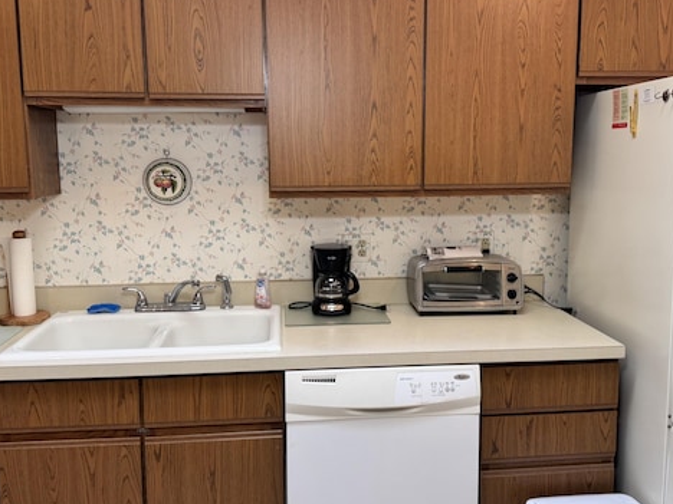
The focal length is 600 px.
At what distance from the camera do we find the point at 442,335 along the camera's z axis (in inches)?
78.5

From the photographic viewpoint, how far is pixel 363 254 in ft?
7.93

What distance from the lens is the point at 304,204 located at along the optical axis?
236 cm

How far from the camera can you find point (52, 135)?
2.20m

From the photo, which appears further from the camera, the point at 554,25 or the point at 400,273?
the point at 400,273

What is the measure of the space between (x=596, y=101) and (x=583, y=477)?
129 centimetres

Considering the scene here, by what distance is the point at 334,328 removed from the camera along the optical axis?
81.8 inches

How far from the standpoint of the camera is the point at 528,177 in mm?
2078

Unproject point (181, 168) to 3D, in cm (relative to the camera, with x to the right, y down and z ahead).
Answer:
(-60, -32, 231)

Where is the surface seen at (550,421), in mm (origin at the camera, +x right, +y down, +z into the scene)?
(679, 538, 1906)

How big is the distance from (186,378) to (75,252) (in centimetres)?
85

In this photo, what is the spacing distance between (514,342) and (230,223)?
115 centimetres

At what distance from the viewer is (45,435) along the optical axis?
1.81 m

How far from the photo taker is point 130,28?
1899 mm

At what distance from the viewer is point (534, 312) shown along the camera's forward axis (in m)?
2.29

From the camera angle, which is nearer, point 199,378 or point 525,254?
point 199,378

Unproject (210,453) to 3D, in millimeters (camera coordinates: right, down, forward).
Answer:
(-382, 610, 1840)

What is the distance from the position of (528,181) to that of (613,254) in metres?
0.38

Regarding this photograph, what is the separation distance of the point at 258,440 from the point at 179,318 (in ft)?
2.12

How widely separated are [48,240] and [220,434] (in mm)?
1073

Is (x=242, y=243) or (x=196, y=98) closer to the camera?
(x=196, y=98)
